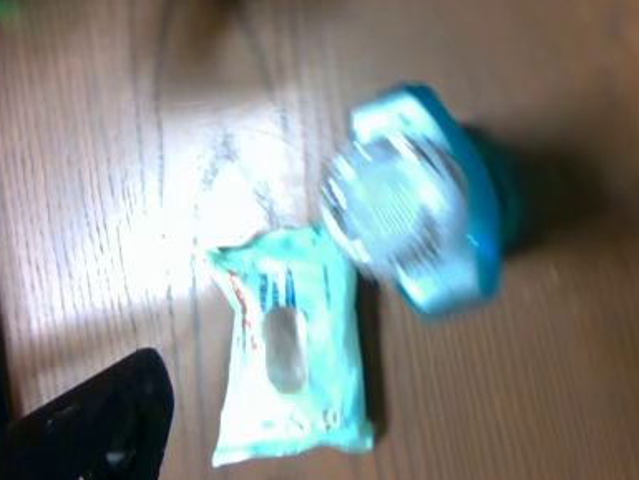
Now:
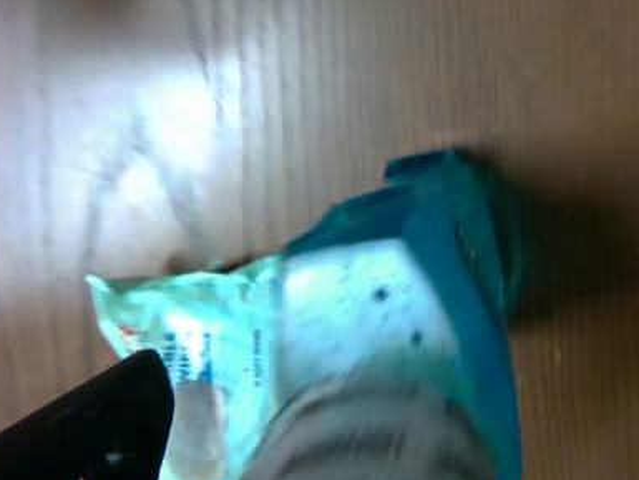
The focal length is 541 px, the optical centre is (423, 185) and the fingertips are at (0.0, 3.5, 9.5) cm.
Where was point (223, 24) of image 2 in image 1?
[284, 62]
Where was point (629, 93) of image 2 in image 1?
[572, 74]
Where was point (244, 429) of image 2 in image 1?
[321, 348]
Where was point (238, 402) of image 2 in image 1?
[315, 324]
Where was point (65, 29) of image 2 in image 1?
[173, 81]
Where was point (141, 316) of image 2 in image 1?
[242, 264]
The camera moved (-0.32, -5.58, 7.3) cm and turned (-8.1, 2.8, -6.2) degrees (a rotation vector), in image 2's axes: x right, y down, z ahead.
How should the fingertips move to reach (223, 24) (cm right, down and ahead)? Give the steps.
Same point in image 1: (284, 62)
Lens distortion: small
Without the rotation = (284, 62) rotated by (8.1, -2.8, 6.2) degrees = (268, -41)
Shift in y = -41 - 24 = -65 px
Pixels from centre = -41 - 185 = -226 px
Depth = (focal length · move down - pixels from centre · move ahead) / shift = (541 · (-5.58) - (-226) · 7.3) / (-65) = (-3018.78 - (-1649.8)) / (-65) = -1368.98 / (-65) = 21.1 cm
Right of the camera = (x - centre x) · depth / focal length = (223 - 423) · 21.1 / 541 = -7.8 cm
Down from the camera = (y - centre y) · depth / focal length = (24 - 185) · 21.1 / 541 = -6.3 cm
Offset = (right, down, depth) - fingertips = (-7.8, -6.3, 21.1) - (0.0, 3.5, 9.5) = (-7.8, -9.8, 11.6) cm
Would the fingertips close on that exact spot? no
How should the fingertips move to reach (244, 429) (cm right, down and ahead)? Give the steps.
Same point in image 1: (321, 348)
Lens distortion: small
Without the rotation = (321, 348) rotated by (8.1, -2.8, 6.2) degrees = (284, 256)
Shift in y = 256 - 429 = -173 px
Pixels from centre = 256 - 185 = 71 px
Depth = (focal length · move down - pixels from centre · move ahead) / shift = (541 · (-5.58) - 71 · 7.3) / (-173) = (-3018.78 - 518.3) / (-173) = -3537.08 / (-173) = 20.4 cm
Right of the camera = (x - centre x) · depth / focal length = (244 - 423) · 20.4 / 541 = -6.7 cm
Down from the camera = (y - centre y) · depth / focal length = (429 - 185) · 20.4 / 541 = 9.2 cm
Offset = (right, down, depth) - fingertips = (-6.7, 9.2, 20.4) - (0.0, 3.5, 9.5) = (-6.7, 5.7, 10.9) cm
Would the fingertips close on that exact spot? no
